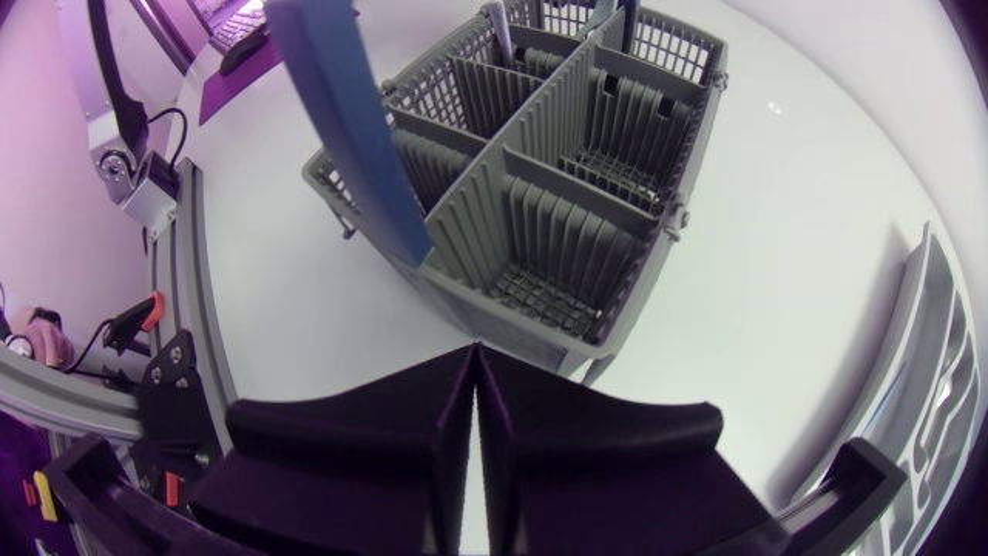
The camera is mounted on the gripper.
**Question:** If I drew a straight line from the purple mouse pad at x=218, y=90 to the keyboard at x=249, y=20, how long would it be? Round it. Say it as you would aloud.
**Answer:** Thirteen inches

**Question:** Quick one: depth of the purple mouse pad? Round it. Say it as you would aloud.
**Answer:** Nineteen inches

